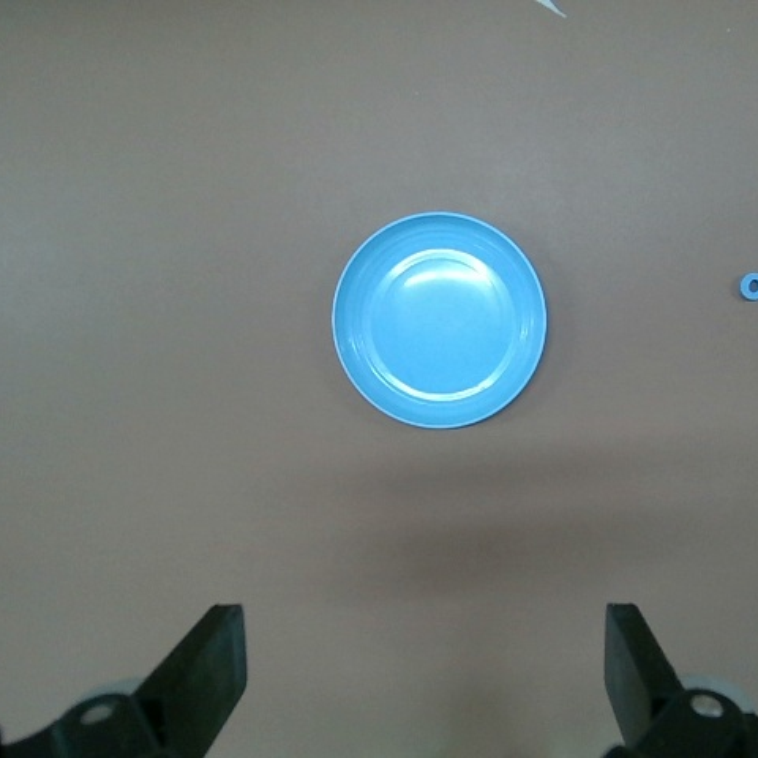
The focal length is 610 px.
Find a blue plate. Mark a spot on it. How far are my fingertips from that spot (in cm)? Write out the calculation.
Where the fingertips would meet: at (427, 617), depth: about 16.4 cm
Blue plate: at (438, 315), depth: about 57.7 cm
Ahead = object depth - fingertip depth = 57.7 - 16.4 = 41.3 cm
Right of the fingertips: about -1.6 cm
Down from the fingertips: about -12.9 cm
Distance = sqrt(ahead^2 + right^2 + down^2) = sqrt(41.3^2 + (-1.6)^2 + (-12.9)^2) = 43.3 cm
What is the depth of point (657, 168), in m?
0.553
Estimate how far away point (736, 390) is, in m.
0.573
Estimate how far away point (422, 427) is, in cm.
59.4
